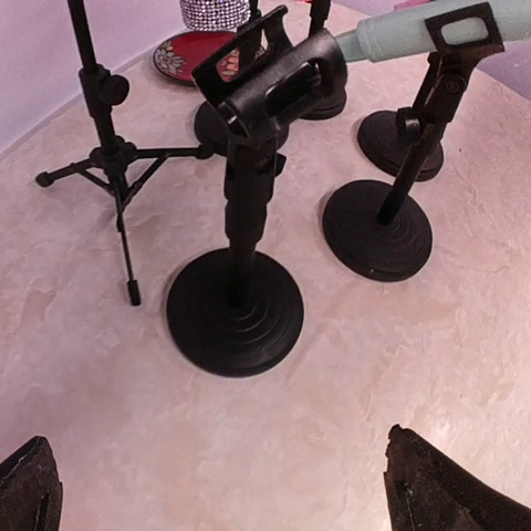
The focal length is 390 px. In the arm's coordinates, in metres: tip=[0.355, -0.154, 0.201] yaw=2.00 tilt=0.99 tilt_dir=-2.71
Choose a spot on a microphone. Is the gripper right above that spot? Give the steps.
Microphone: pixel (391, 35)
Going straight down, the gripper lands at: (223, 469)
Offset right in the image ~ 0.111 m
Offset up in the image ~ 0.219 m
Image right, in the arm's axes = (cos(yaw), sin(yaw)) = (cos(2.00), sin(2.00)) = (-0.416, 0.909)
Image up, in the arm's axes = (-sin(yaw), cos(yaw)) = (-0.909, -0.416)
Move = offset right * image right + offset up * image up = 0.111 * (-0.416, 0.909) + 0.219 * (-0.909, -0.416) = (-0.245, 0.010) m
Target = tip + move = (0.355, -0.154) + (-0.245, 0.010) = (0.110, -0.144) m
Distance to move = sqrt((-0.245)**2 + 0.010**2) = 0.245 m
Lined up (within 0.02 m)? 0.245 >= 0.02, so no
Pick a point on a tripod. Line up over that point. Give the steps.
Tripod: pixel (106, 89)
Going straight down, the gripper lands at: (223, 469)
Offset right in the image ~ -0.074 m
Offset up in the image ~ 0.227 m
Image right, in the arm's axes = (cos(yaw), sin(yaw)) = (cos(2.00), sin(2.00)) = (-0.416, 0.909)
Image up, in the arm's axes = (-sin(yaw), cos(yaw)) = (-0.909, -0.416)
Move = offset right * image right + offset up * image up = -0.074 * (-0.416, 0.909) + 0.227 * (-0.909, -0.416) = (-0.176, -0.162) m
Target = tip + move = (0.355, -0.154) + (-0.176, -0.162) = (0.179, -0.316) m
Distance to move = sqrt((-0.176)**2 + (-0.162)**2) = 0.239 m
Already lined up (within 0.02 m)? 0.239 >= 0.02, so no
